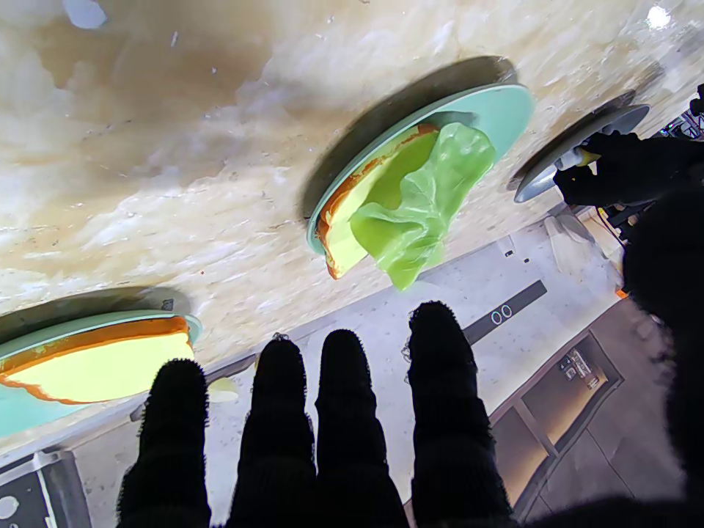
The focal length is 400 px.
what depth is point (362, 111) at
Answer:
21.2 cm.
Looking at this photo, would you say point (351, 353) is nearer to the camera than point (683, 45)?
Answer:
Yes.
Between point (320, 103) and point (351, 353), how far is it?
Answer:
12.7 cm.
